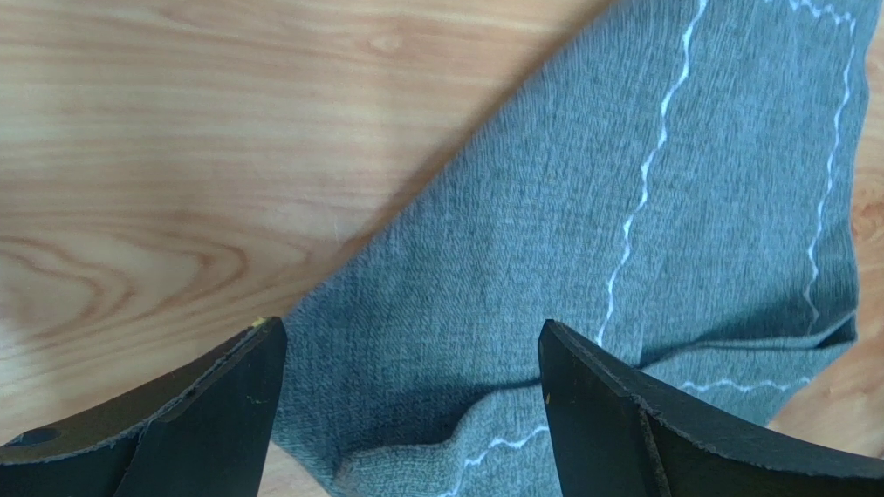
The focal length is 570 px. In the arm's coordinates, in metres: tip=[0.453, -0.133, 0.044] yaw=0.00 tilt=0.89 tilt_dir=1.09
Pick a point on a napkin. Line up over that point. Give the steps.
Napkin: at (582, 248)
Spot straight below the gripper: (370, 320)
Gap right in the picture ≈ 0.084 m
Gap up in the picture ≈ 0.019 m
Picture right, in the arm's axes = (cos(yaw), sin(yaw)) = (cos(0.00), sin(0.00)) = (1.000, 0.000)
Picture up, in the arm's axes = (-sin(yaw), cos(yaw)) = (0.000, 1.000)
Move = gap right * picture right + gap up * picture up = 0.084 * (1.000, 0.000) + 0.019 * (0.000, 1.000) = (0.084, 0.019) m
Goal = tip + move = (0.453, -0.133) + (0.084, 0.019) = (0.537, -0.114) m
Distance to move = sqrt(0.084^2 + 0.019^2) = 0.086 m
Already lined up (within 0.02 m)? 0.086 >= 0.02, so no
